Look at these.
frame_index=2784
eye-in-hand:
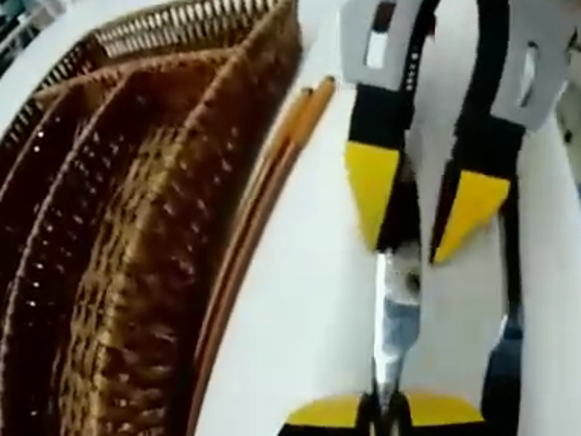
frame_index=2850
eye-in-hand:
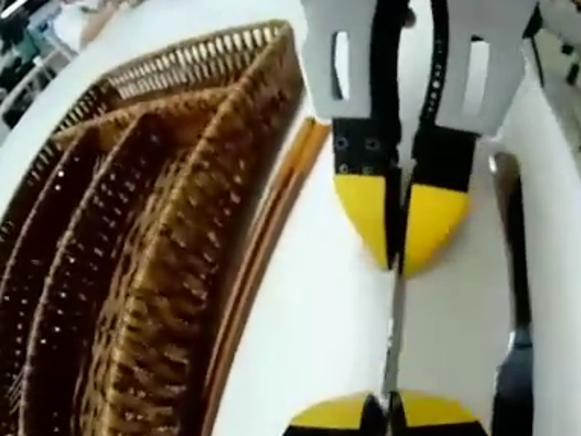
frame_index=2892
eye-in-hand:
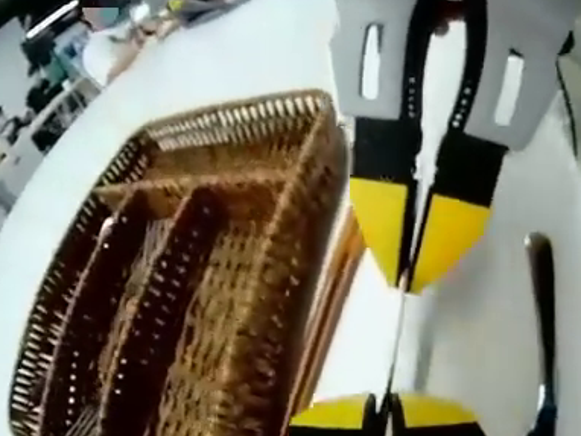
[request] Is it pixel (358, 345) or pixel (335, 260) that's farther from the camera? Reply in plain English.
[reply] Comparing pixel (358, 345) with pixel (335, 260), the object at greater depth is pixel (335, 260).
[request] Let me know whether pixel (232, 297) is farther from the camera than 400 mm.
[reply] No
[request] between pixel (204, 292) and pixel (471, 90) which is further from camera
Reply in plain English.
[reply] Seen from the camera, of pixel (204, 292) and pixel (471, 90) the further one is pixel (204, 292).
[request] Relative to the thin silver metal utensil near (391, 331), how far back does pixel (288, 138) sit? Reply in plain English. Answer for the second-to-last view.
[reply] Pixel (288, 138) sits deeper in the scene than the thin silver metal utensil near (391, 331), by 84 mm.
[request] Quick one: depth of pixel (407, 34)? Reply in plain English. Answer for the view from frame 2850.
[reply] The z-distance from the camera to pixel (407, 34) is 267 mm.
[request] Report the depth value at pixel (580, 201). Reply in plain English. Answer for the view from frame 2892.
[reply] The image puts pixel (580, 201) at a depth of 160 mm.
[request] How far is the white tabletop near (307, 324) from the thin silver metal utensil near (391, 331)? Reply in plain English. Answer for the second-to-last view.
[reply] A straight line from the white tabletop near (307, 324) to the thin silver metal utensil near (391, 331) would be 37 mm long.
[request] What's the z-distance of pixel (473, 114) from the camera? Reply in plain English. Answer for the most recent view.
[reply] The camera is separated from pixel (473, 114) by 85 mm.
